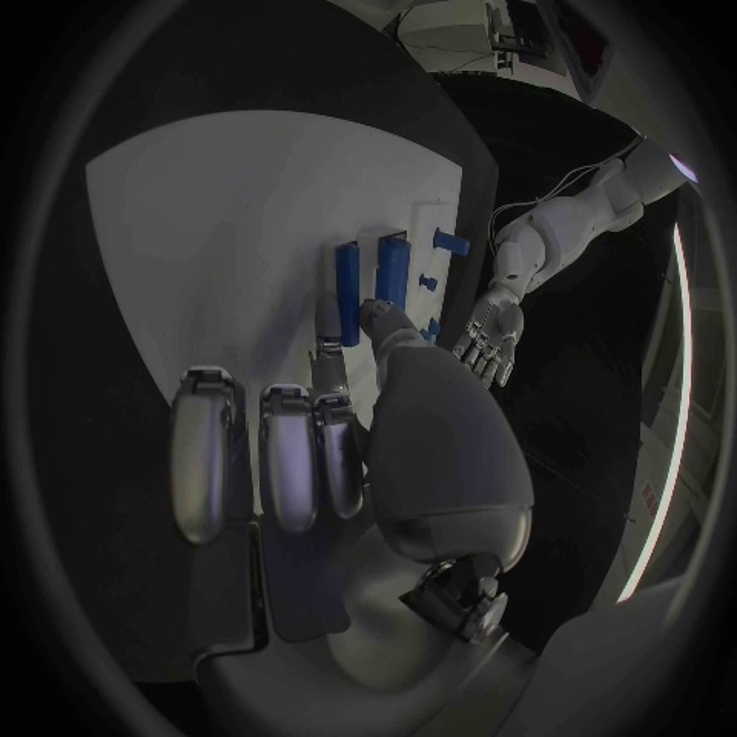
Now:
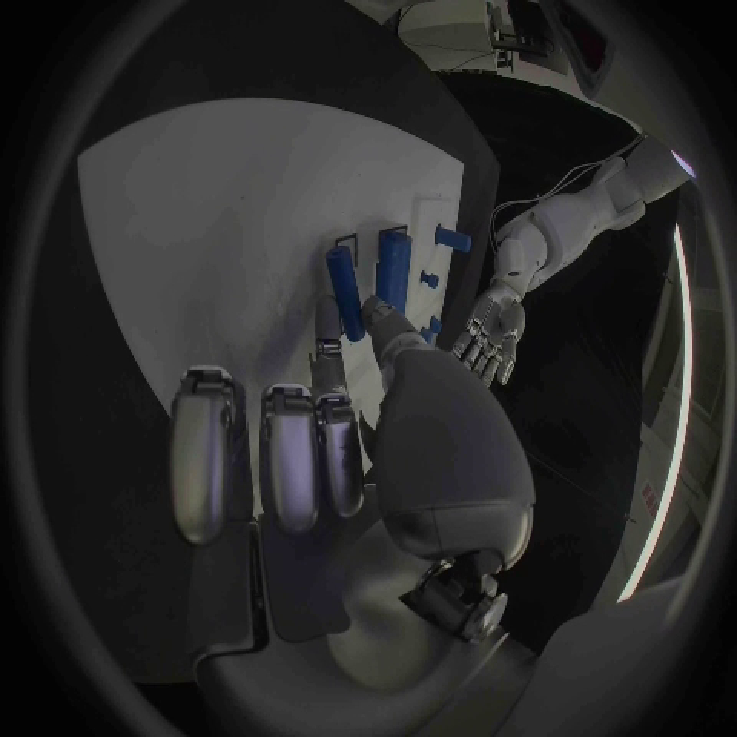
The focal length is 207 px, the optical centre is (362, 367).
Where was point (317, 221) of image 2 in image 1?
[317, 228]
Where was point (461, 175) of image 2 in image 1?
[459, 179]
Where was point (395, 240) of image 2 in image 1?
[394, 246]
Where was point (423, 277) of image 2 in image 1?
[421, 280]
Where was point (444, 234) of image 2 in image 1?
[442, 238]
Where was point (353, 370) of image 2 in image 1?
[354, 372]
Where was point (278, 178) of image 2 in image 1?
[280, 187]
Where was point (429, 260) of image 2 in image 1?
[427, 264]
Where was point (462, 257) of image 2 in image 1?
[461, 260]
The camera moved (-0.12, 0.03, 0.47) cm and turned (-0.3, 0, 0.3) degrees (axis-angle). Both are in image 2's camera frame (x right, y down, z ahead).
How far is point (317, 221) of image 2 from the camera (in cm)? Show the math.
Same point in image 1: (317, 228)
Lens distortion: too large to triangulate
Depth ~ 11.4 cm
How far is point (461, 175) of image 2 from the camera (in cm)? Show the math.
Same point in image 1: (459, 179)
Lens distortion: too large to triangulate
Depth ~ 24.3 cm
